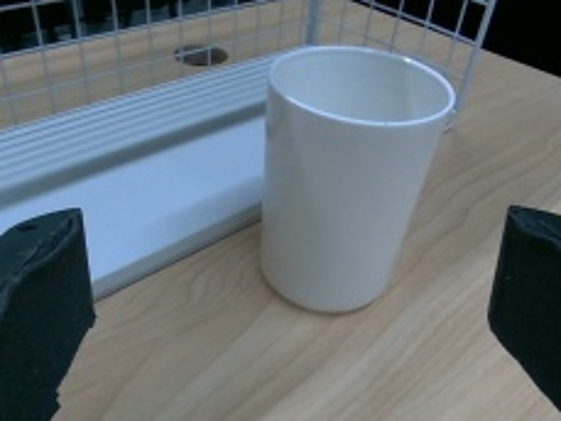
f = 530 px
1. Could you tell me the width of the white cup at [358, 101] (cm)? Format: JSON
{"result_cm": 6.3}
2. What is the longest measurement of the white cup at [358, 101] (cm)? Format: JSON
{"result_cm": 11.8}
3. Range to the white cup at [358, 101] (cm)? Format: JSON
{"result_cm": 24.6}
